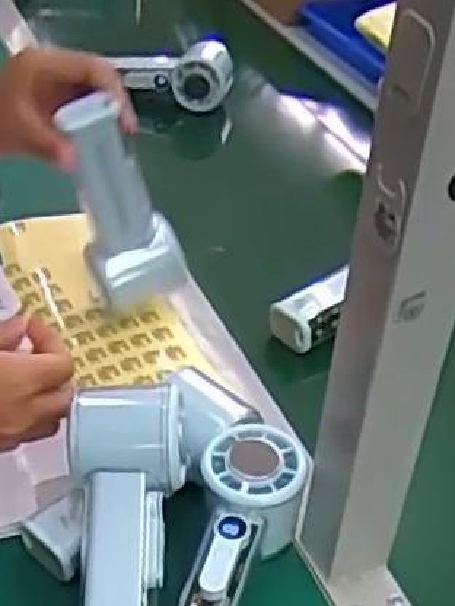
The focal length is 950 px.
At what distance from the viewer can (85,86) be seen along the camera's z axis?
0.613 meters

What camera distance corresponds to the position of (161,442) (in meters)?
0.493

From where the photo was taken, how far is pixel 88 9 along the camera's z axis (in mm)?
1520

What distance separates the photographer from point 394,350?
1.425ft

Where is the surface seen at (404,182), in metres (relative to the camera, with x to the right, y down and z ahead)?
(0.070, -0.046, 0.387)

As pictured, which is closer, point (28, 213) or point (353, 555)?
point (353, 555)

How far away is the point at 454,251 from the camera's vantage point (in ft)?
1.321

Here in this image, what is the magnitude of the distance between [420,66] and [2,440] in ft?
0.937

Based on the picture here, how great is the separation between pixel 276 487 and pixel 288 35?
102.4cm

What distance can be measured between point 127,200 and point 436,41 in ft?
1.160

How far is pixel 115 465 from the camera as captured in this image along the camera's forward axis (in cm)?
48.9

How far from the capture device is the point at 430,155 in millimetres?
372

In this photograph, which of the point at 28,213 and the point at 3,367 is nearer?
the point at 3,367

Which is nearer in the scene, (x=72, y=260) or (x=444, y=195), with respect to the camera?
(x=444, y=195)

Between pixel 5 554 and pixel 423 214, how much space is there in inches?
11.75

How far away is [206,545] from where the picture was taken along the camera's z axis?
48.0cm

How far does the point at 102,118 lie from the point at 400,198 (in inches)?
10.59

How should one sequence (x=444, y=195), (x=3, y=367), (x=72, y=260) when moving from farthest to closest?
(x=72, y=260), (x=3, y=367), (x=444, y=195)

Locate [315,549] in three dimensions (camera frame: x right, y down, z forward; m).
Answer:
(0.050, 0.140, 0.523)

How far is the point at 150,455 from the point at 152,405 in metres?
0.027

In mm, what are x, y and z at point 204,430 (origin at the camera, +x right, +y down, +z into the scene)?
(-13, 75, 546)

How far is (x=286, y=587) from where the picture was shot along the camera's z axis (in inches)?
20.43

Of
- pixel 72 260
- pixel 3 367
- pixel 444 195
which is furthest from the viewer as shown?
pixel 72 260
